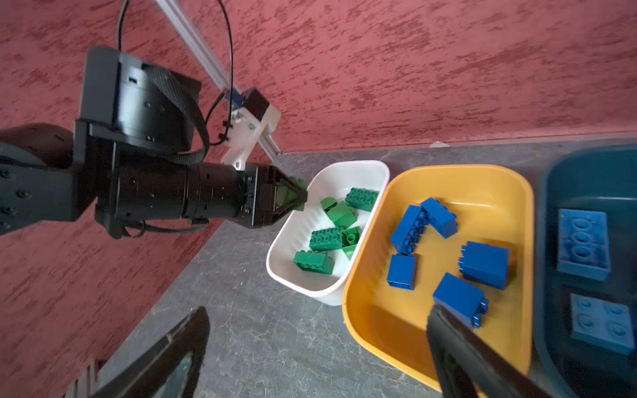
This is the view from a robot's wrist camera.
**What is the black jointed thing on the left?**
It's a robot arm with a gripper.

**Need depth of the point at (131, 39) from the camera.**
The point at (131, 39) sits about 543 millimeters away.

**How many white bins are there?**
There is one white bin.

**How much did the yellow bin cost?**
I can't tell the yellow bin's price from the photo.

